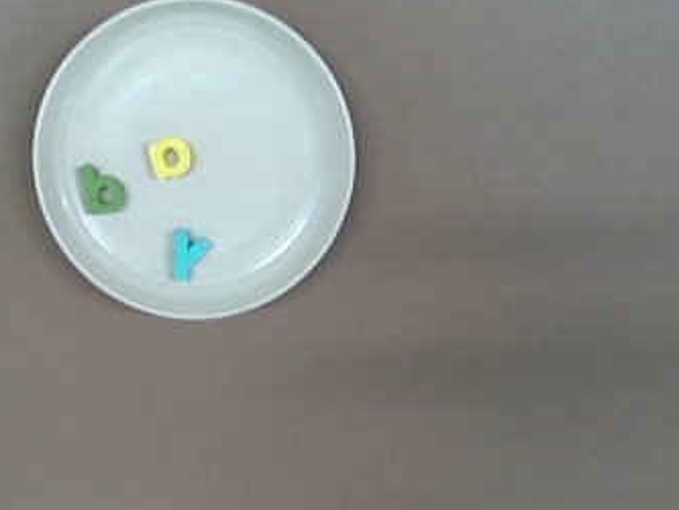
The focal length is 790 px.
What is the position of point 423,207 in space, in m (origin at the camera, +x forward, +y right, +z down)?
(0.537, 0.053, -0.031)

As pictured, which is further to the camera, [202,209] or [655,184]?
[655,184]

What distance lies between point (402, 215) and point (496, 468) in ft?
0.68

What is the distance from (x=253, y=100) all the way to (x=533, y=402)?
0.961 ft

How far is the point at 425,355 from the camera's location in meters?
0.56

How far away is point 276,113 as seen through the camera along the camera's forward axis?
1.643 feet

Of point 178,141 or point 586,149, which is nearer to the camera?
point 178,141

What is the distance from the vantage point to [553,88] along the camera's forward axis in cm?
53.2

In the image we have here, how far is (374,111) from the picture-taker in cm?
51.6

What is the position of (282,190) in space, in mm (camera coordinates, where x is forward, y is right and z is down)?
(514, -38, -41)

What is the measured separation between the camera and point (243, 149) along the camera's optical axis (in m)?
0.50

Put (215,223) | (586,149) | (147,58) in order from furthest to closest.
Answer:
1. (586,149)
2. (215,223)
3. (147,58)

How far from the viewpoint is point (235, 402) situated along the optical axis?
55.1 centimetres

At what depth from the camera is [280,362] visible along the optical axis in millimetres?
548

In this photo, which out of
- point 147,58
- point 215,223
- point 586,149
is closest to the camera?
point 147,58

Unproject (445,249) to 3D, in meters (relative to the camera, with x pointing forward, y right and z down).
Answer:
(0.547, 0.069, -0.003)

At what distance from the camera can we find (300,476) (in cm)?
57.3

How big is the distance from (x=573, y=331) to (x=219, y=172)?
10.71 inches

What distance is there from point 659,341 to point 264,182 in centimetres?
30.4

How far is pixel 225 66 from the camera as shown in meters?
0.49

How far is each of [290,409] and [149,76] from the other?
0.25m

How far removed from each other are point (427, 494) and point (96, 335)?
0.27 m

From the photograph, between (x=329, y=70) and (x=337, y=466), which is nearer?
(x=329, y=70)
